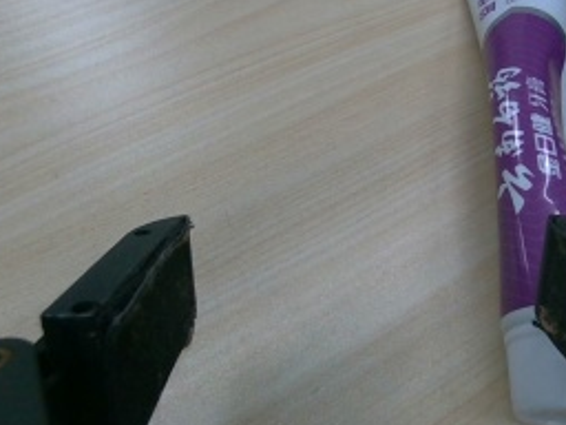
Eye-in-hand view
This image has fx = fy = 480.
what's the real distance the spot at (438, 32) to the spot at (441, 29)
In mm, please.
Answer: 2 millimeters
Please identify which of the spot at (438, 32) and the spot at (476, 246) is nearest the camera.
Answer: The spot at (476, 246)
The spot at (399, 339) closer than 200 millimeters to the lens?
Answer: Yep
